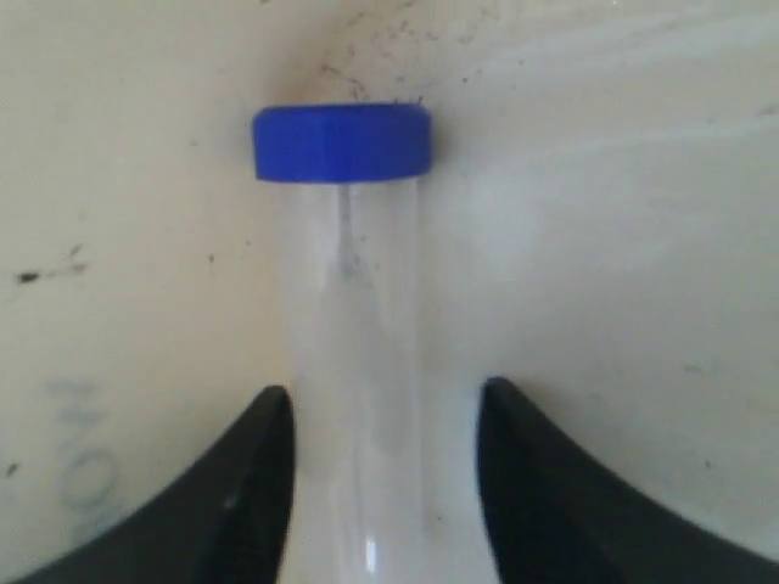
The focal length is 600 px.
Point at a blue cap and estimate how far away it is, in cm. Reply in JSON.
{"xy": [358, 142], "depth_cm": 8.9}
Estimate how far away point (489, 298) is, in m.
0.110
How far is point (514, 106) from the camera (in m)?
0.101
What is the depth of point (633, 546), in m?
0.067
